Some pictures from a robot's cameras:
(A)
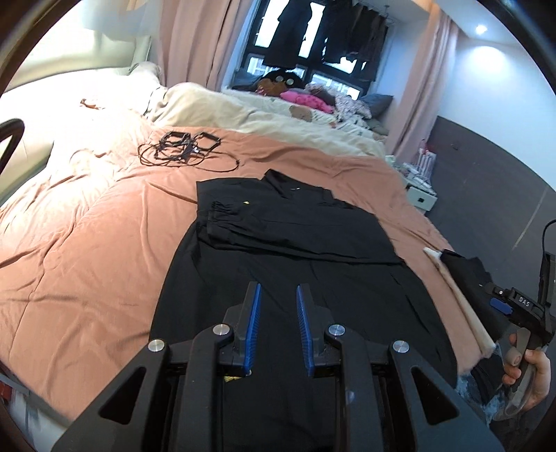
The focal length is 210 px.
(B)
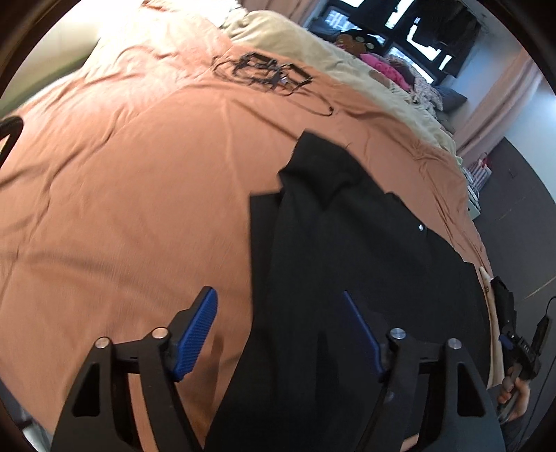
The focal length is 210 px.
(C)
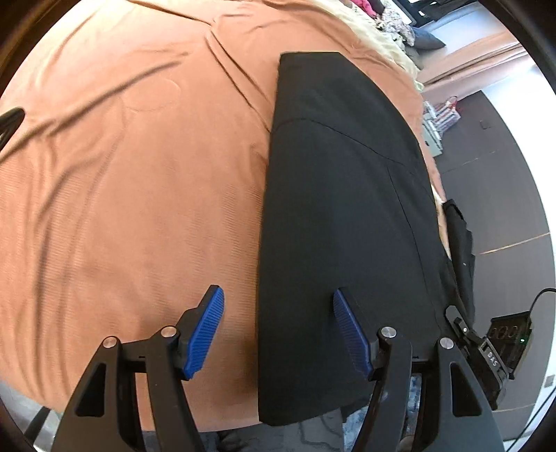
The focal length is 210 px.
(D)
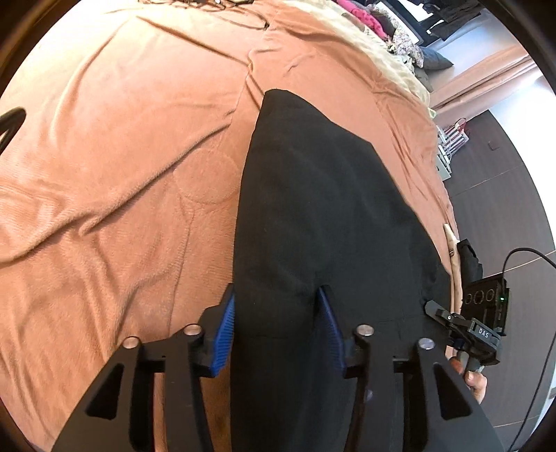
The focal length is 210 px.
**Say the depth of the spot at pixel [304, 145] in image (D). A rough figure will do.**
16 cm from the camera.

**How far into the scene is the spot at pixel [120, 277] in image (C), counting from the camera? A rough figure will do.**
The spot at pixel [120, 277] in image (C) sits about 9 cm away.

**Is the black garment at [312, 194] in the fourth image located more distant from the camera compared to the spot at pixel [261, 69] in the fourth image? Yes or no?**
No.

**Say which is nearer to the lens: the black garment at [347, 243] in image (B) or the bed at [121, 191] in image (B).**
Looks like the bed.

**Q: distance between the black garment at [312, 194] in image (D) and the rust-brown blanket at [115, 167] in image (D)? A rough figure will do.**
Just about 14 cm.

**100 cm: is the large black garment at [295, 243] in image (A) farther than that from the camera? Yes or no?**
No.

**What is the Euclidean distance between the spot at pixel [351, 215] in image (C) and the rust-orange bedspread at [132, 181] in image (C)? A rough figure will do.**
Approximately 15 cm.

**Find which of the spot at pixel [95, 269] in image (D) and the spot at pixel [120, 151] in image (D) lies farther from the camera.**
Looks like the spot at pixel [120, 151] in image (D).

